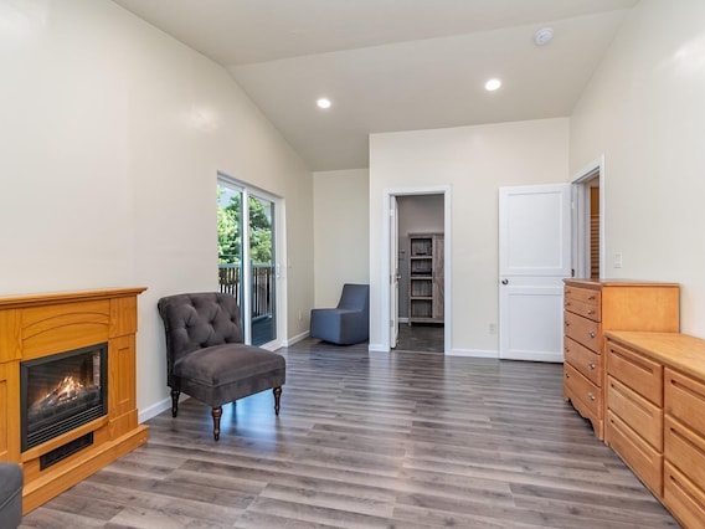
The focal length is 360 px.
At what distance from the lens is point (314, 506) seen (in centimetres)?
171

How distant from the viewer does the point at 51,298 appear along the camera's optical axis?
5.91 ft

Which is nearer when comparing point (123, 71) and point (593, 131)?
point (123, 71)

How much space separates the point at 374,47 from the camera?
3.35 meters

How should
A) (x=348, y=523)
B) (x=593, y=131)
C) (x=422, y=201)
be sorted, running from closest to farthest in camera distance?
(x=348, y=523) < (x=593, y=131) < (x=422, y=201)

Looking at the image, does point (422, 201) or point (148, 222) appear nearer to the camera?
point (148, 222)

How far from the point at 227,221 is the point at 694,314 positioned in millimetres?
3855

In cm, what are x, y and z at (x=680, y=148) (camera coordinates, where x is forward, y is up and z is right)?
(222, 72, 205)

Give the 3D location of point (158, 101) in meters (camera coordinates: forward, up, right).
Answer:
(2.79, 1.27, -1.51)

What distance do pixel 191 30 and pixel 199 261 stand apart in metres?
1.91

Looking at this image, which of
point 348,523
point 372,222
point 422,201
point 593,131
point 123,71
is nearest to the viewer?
point 348,523

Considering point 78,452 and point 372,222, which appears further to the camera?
point 372,222

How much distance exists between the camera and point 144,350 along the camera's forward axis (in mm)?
2693

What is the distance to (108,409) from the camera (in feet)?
7.06

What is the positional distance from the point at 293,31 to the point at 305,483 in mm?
3363

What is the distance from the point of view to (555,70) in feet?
11.5

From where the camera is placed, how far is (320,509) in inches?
66.3

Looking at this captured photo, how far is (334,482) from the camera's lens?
1891mm

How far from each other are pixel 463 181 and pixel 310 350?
294 centimetres

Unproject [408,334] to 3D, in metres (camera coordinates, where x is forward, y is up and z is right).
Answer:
(5.95, -1.16, 0.94)

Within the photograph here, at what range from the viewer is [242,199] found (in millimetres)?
4095

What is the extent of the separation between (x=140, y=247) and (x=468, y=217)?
3544 millimetres

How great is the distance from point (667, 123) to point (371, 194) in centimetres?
300
